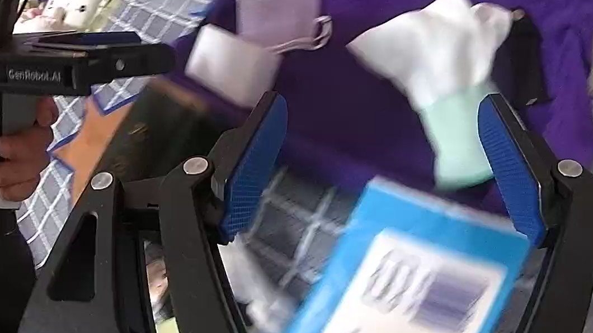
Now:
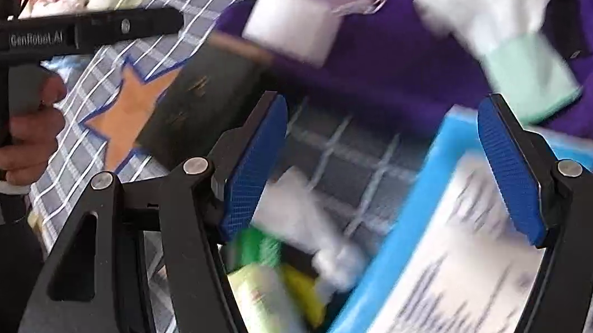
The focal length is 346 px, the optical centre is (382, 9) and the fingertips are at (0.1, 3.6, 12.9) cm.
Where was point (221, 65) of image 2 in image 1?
[160, 108]
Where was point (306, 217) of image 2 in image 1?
[238, 269]
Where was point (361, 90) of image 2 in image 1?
[296, 140]
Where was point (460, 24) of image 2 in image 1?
[397, 73]
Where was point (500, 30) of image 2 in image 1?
[438, 82]
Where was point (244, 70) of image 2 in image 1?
[180, 116]
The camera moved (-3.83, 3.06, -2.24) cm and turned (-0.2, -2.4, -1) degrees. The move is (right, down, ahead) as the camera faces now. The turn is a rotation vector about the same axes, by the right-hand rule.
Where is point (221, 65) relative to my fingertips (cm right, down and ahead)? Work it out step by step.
In image 1: (160, 108)
Lens distortion: too large to triangulate
Depth ≈ 24.0 cm
Right of the camera ≈ -12.3 cm
Down from the camera ≈ 4.2 cm
Offset = (right, down, depth) - fingertips = (-12.3, 4.2, 24.0) - (0.1, 3.6, 12.9) = (-12.4, 0.6, 11.1) cm
Between the fingers? no
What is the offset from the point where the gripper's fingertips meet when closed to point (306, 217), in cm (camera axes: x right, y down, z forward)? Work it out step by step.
In image 1: (238, 269)
Lens distortion: too large to triangulate
Depth ≈ 17.7 cm
Right of the camera ≈ -4.6 cm
Down from the camera ≈ 12.5 cm
Offset = (right, down, depth) - fingertips = (-4.6, 12.5, 17.7) - (0.1, 3.6, 12.9) = (-4.7, 8.9, 4.8) cm
Between the fingers? no
